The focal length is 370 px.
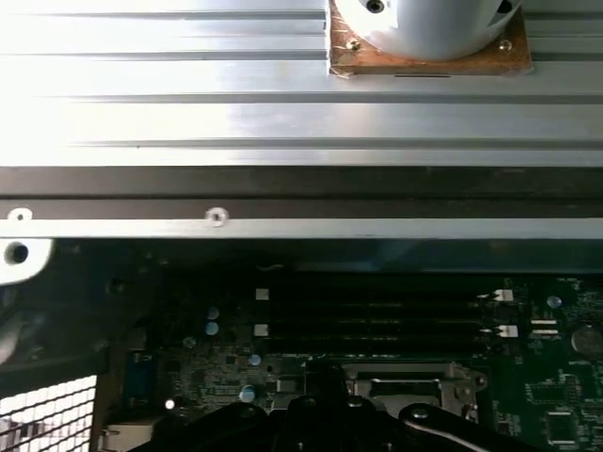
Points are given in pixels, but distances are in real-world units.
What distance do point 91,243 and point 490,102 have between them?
0.290 metres

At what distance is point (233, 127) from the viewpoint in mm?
286

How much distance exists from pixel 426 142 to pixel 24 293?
261 mm

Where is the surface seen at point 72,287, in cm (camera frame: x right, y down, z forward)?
(-7.8, 1.9, 12.5)

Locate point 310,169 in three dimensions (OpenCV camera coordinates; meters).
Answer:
(0.002, -0.015, 0.094)

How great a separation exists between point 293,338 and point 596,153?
26.2 cm

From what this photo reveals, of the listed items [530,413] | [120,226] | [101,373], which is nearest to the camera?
[120,226]

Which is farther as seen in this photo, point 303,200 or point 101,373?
point 101,373

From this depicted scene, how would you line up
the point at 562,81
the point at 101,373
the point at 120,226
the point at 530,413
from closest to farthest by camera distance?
the point at 120,226
the point at 101,373
the point at 530,413
the point at 562,81

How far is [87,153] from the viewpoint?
0.282 m

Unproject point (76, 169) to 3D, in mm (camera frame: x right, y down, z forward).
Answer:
(-57, -15, 94)

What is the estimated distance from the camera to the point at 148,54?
302 mm

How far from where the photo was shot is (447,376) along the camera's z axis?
0.719ft

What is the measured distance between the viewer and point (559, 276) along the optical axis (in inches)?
9.32

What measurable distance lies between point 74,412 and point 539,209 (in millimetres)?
204

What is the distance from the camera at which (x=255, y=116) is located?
288 millimetres

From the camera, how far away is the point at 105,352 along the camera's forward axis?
19.5 cm

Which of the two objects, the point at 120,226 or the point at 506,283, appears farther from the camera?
the point at 506,283

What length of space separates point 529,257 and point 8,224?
22.0 centimetres

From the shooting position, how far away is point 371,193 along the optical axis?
93mm

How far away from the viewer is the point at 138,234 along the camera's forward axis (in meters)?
0.092

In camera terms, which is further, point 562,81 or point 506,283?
point 562,81

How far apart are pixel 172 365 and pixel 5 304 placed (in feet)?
0.457
